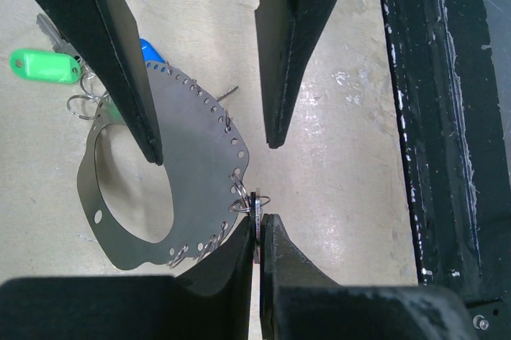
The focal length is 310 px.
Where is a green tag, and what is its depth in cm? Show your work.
Location: (44, 66)
Edges: (43, 80), (47, 52)
Span in pixels = √((47 - 43)² + (80 - 52)²) = 28 px
True span ≈ 2.2 cm
Depth = focal length · true span / span in pixels = 310 · 2.2 / 28 = 24.4 cm
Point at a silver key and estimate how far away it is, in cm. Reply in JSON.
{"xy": [60, 47], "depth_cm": 24.1}
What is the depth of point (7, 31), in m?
0.235
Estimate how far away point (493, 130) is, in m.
0.312
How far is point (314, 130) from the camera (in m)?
0.281
